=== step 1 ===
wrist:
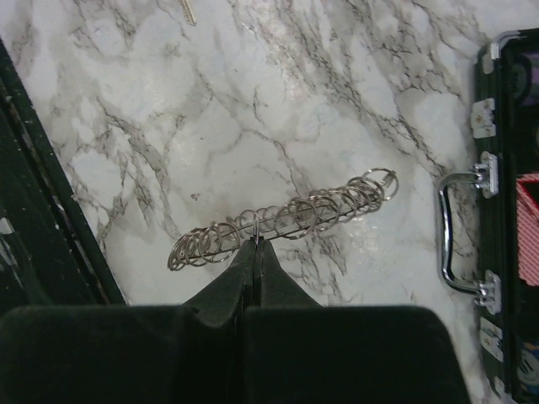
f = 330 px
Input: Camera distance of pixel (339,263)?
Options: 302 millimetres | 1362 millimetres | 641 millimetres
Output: 302 millimetres
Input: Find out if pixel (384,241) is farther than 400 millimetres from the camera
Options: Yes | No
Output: No
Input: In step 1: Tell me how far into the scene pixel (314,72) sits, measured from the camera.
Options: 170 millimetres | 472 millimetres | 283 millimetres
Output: 283 millimetres
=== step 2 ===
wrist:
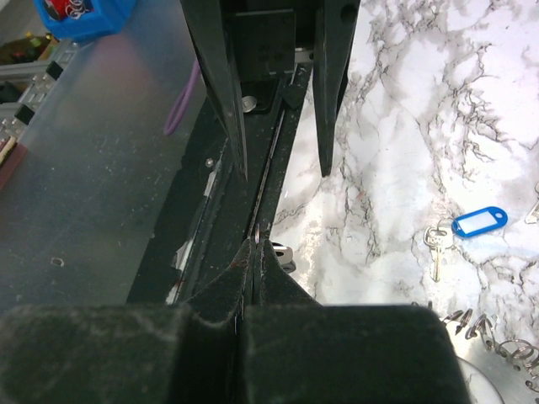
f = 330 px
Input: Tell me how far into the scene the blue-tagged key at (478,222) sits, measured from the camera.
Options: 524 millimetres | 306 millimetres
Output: 306 millimetres
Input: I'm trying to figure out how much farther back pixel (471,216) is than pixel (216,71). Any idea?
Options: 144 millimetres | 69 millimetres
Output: 144 millimetres
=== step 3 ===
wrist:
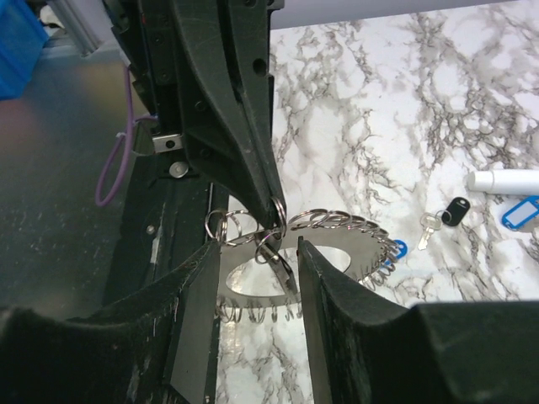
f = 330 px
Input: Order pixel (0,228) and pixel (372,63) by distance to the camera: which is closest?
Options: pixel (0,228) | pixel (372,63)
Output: pixel (0,228)
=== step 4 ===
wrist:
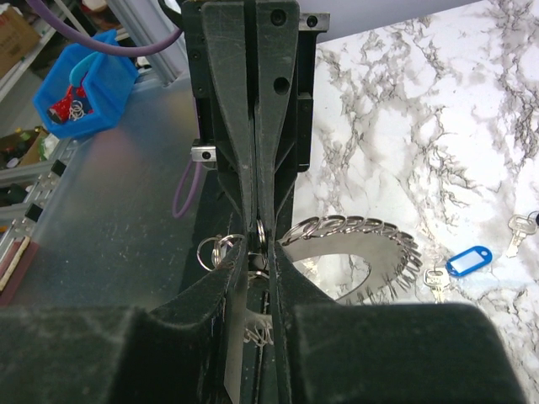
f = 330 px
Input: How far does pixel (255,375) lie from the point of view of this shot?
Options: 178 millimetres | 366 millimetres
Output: 366 millimetres
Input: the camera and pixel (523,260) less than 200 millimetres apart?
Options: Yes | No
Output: No
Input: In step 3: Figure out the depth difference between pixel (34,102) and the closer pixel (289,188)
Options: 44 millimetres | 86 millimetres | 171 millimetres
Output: 171 millimetres
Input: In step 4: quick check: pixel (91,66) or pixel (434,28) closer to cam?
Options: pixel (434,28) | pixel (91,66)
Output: pixel (434,28)
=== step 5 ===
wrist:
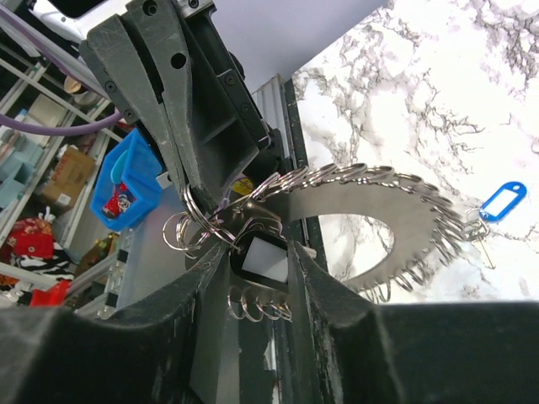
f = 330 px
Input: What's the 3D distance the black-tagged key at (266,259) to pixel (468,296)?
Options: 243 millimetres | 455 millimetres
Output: 243 millimetres
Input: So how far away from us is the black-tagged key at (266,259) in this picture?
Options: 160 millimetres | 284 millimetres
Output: 160 millimetres
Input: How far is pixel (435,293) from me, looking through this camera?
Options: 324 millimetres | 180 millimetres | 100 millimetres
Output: 324 millimetres
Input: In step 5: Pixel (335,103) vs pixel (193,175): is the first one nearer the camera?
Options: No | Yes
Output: No
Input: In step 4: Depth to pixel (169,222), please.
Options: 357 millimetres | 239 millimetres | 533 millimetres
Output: 533 millimetres
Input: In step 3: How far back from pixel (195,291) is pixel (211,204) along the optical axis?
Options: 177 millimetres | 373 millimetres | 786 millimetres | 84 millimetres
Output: 373 millimetres
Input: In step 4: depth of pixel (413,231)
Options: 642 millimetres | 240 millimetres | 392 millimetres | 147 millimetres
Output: 392 millimetres
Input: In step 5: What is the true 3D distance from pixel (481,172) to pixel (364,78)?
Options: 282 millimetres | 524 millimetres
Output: 282 millimetres
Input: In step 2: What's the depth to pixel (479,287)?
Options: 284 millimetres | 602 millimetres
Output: 284 millimetres
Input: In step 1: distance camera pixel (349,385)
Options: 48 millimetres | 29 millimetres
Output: 29 millimetres
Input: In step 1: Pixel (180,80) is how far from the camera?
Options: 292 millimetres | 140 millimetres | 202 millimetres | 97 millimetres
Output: 292 millimetres
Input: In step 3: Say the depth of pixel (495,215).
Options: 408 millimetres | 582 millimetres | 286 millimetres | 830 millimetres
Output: 408 millimetres
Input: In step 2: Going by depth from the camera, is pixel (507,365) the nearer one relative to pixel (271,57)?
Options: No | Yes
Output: No
